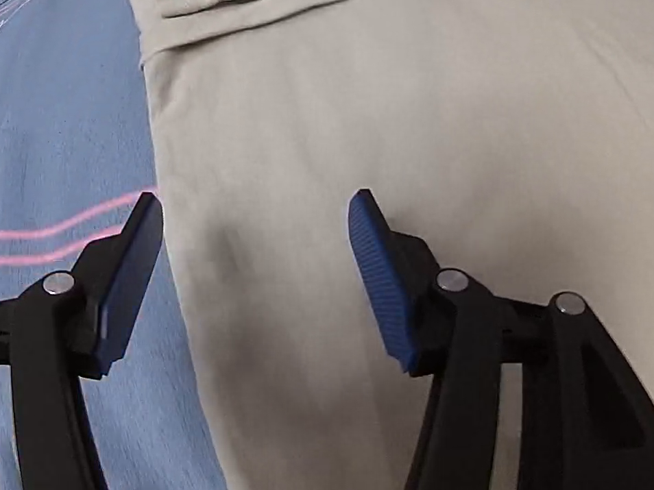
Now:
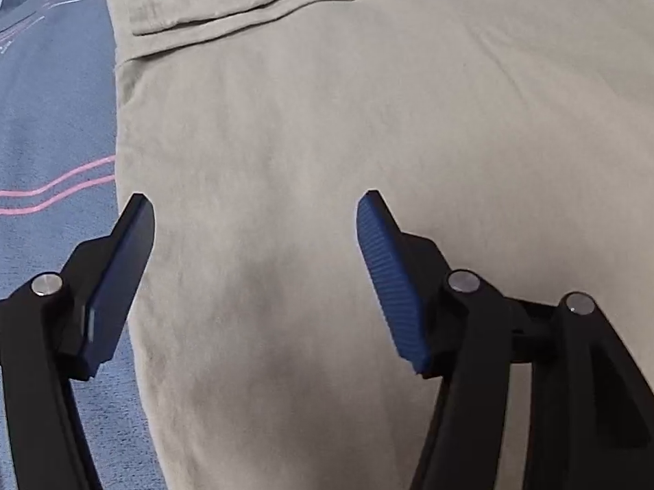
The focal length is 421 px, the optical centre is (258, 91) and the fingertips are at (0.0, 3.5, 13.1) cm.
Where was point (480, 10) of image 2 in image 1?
out of view
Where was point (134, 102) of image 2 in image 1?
[173, 110]
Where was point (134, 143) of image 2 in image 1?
[182, 175]
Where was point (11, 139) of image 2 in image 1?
[11, 156]
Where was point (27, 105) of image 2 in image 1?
[30, 108]
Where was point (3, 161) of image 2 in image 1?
[3, 185]
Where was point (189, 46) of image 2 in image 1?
[237, 32]
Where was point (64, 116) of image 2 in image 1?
[78, 126]
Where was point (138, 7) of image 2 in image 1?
out of view
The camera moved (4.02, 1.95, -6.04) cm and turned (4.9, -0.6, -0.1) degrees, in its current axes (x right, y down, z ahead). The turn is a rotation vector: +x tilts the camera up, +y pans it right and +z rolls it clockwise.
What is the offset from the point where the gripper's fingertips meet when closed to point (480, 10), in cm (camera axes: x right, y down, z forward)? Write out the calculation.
Same point in image 1: out of view, so can't triangulate
Estimated depth ≈ 26.5 cm
Right of the camera ≈ 15.8 cm
Down from the camera ≈ -5.8 cm
From the fingertips = (right, down, depth) - fingertips = (15.8, -5.8, 26.5) - (0.0, 3.5, 13.1) = (15.8, -9.3, 13.4) cm
Is that point where the fingertips would close? no
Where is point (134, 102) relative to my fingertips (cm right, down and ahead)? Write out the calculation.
Same point in image 1: (173, 110)
Lens distortion: small
With the camera's turn undone = (173, 110) rotated by (-4.9, 0.6, 0.1) degrees = (177, 146)
Disparity in y = 146 - 102 = 44 px
Pixels from centre = 146 - 91 = 55 px
Depth = (focal length · move down - pixels from centre · move ahead) / disparity = (421 · 1.95 - 55 · (-6.04)) / 44 = (820.95 - (-332.2)) / 44 = 1153.15 / 44 = 26.2 cm
Right of the camera ≈ -8.0 cm
Down from the camera ≈ 0.7 cm
From the fingertips = (right, down, depth) - fingertips = (-8.0, 0.7, 26.2) - (0.0, 3.5, 13.1) = (-8.0, -2.8, 13.1) cm
Is that point where the fingertips would close? no
